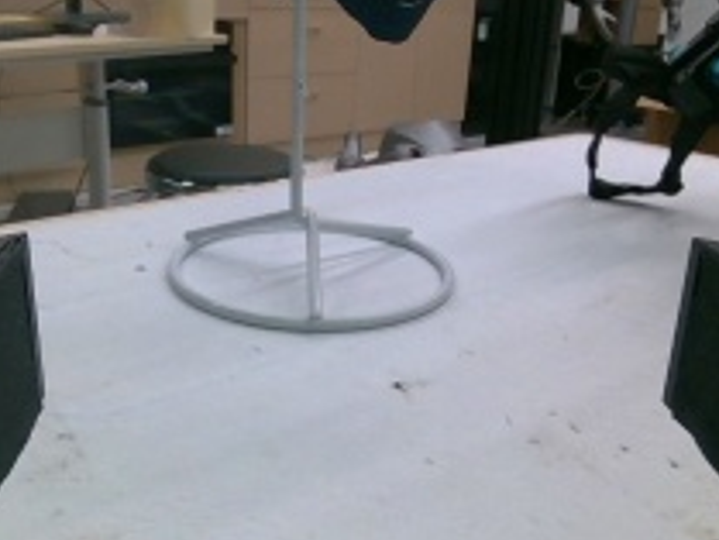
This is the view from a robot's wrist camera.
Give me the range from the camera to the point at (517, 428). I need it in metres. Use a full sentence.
The photo places the point at (517, 428) at a depth of 0.25 m.
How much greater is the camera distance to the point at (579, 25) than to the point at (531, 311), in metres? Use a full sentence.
Depth-wise, the point at (579, 25) exceeds the point at (531, 311) by 3.33 m.
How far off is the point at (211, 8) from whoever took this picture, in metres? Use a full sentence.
From where the picture was taken, the point at (211, 8) is about 1.71 m away.
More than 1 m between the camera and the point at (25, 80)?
yep
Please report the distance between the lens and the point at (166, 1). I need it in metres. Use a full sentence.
Looking through the camera, the point at (166, 1) is about 1.63 m away.
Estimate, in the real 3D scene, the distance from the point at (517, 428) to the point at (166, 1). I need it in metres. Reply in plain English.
Straight-line distance, the point at (517, 428) to the point at (166, 1): 1.61 m.
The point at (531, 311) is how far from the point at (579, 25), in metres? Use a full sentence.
Measured point to point, the point at (579, 25) and the point at (531, 311) are 3.67 m apart.
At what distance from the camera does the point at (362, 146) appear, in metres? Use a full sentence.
The camera is separated from the point at (362, 146) by 3.38 m.
